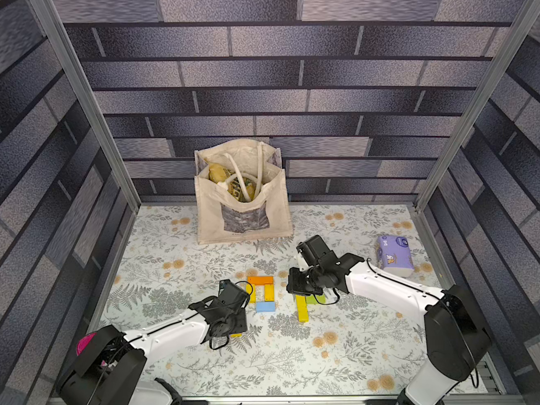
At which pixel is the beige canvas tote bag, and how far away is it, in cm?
(242, 188), 97.5 cm
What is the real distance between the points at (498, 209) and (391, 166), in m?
0.391
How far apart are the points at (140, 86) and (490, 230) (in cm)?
113.3
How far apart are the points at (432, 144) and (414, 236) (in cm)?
33.9
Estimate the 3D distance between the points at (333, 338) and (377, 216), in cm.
55.0
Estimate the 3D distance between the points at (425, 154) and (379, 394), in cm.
83.6
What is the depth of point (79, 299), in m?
0.905
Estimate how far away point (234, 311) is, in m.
0.725
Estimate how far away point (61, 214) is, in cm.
81.5
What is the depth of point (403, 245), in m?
1.034
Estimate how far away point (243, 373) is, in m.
0.826
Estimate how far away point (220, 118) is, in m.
0.991
